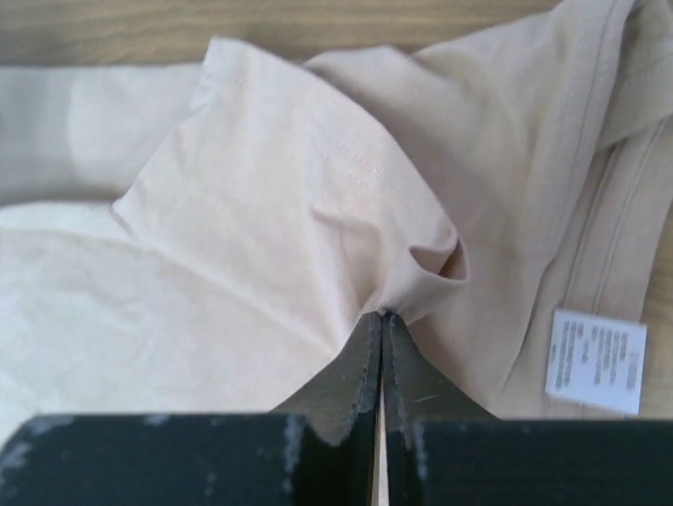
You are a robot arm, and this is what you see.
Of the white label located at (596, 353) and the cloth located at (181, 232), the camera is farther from the cloth.
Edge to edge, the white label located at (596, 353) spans 2.9 centimetres.
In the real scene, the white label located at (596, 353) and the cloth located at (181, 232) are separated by 19.3 centimetres, point to point.
